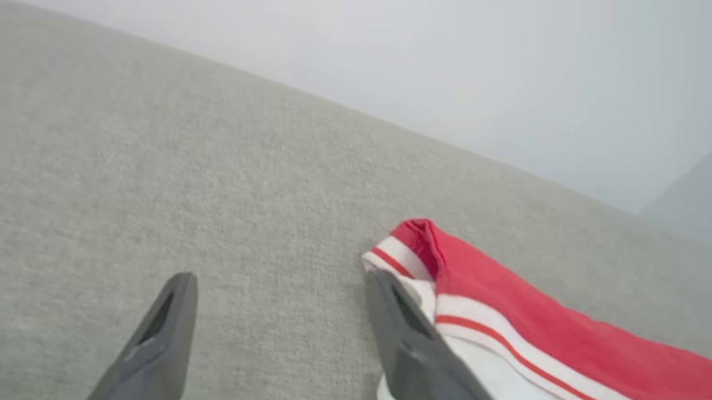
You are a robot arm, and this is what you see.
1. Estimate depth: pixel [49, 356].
13.5 cm
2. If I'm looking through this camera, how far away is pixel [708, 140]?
74.5 cm
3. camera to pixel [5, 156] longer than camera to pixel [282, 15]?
nope
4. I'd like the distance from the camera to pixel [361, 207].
27.6 cm
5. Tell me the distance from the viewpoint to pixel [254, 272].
20.1 cm
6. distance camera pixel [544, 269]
31.6 cm
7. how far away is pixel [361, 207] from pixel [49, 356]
18.8 cm
